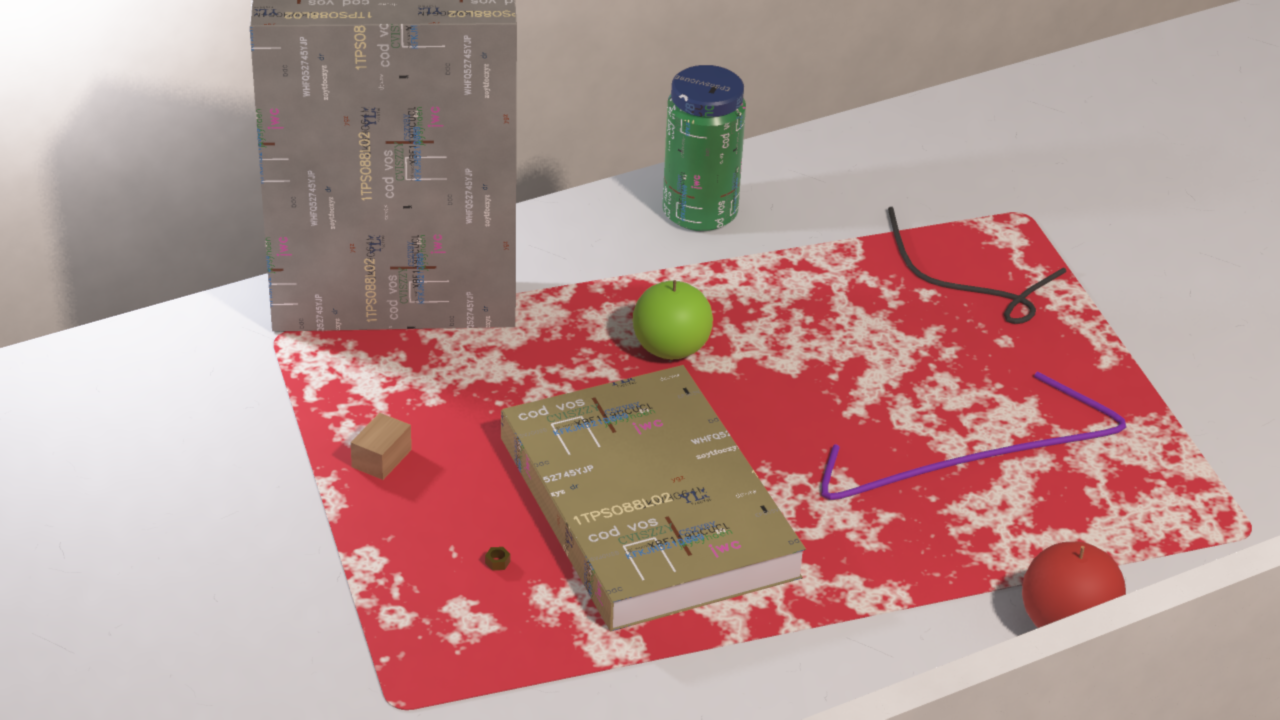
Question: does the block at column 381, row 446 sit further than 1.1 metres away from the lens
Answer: yes

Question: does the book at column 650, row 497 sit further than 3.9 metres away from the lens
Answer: no

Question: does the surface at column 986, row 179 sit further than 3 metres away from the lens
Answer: no

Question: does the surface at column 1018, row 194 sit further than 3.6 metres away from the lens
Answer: no

